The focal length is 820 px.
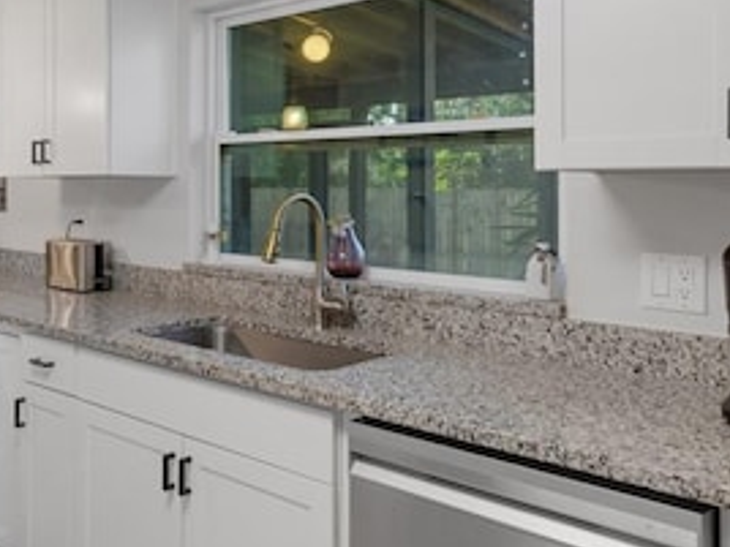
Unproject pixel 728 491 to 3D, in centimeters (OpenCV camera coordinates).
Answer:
(49, 30, 133)

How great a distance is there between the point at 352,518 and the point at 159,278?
159 centimetres

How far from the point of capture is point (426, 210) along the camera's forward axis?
8.39 ft

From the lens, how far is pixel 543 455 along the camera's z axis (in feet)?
4.83

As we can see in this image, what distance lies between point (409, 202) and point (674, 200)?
2.67 feet

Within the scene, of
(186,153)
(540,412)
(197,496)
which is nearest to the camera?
(540,412)

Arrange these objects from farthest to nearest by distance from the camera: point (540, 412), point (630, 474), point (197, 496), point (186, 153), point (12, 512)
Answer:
point (186, 153), point (12, 512), point (197, 496), point (540, 412), point (630, 474)

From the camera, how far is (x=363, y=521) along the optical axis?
5.62ft

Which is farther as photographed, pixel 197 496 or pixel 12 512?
pixel 12 512

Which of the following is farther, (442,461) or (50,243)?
(50,243)

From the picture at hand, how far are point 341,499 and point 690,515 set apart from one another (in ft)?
2.14

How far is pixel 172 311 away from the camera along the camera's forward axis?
2736mm

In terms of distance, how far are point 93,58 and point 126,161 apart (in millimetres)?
392

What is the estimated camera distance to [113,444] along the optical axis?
7.04 ft

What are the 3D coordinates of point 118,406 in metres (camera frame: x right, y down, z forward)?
(-0.65, 0.35, 2.12)

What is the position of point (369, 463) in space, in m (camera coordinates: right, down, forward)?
(-0.01, 0.37, 1.71)

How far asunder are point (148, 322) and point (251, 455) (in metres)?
0.76

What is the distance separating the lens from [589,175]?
208 cm

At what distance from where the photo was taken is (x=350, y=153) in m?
2.72

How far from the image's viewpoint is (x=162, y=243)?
309 cm

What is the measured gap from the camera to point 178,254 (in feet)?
9.99

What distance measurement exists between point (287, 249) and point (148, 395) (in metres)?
0.97
